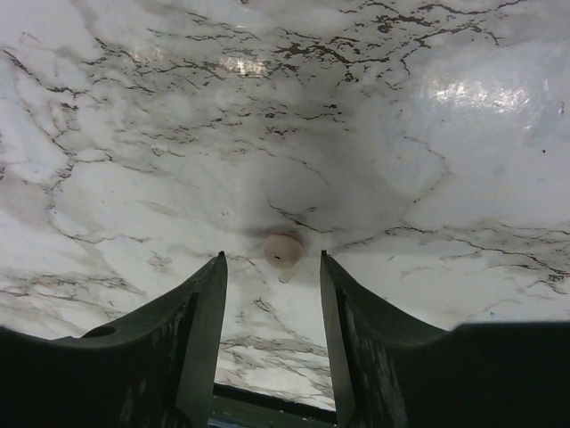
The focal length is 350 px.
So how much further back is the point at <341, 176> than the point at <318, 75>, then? The gap is 2.3 cm.
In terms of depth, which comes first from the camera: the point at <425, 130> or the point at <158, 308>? Should be the point at <158, 308>.
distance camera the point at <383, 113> Looks like 11.3 cm.
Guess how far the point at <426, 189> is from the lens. About 12.8 cm.
